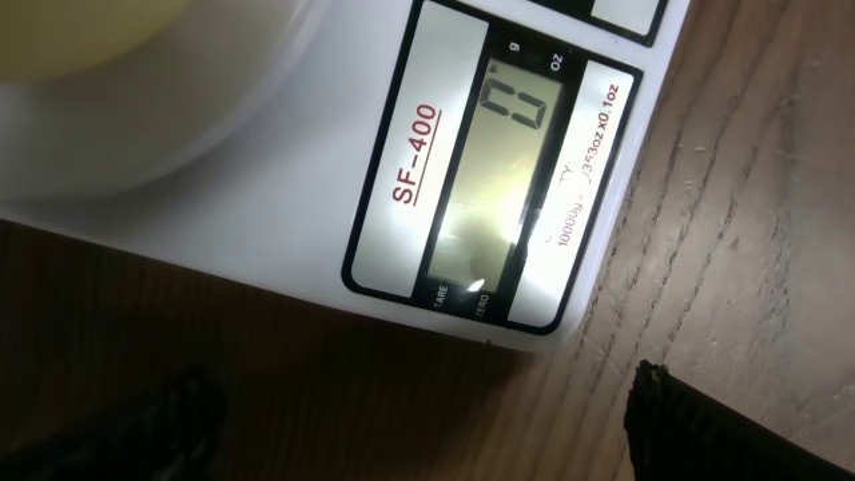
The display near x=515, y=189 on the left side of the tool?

nope

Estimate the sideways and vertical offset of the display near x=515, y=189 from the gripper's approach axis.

2.1 centimeters right / 3.8 centimeters up

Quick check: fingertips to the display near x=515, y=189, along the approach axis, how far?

2.7 centimeters

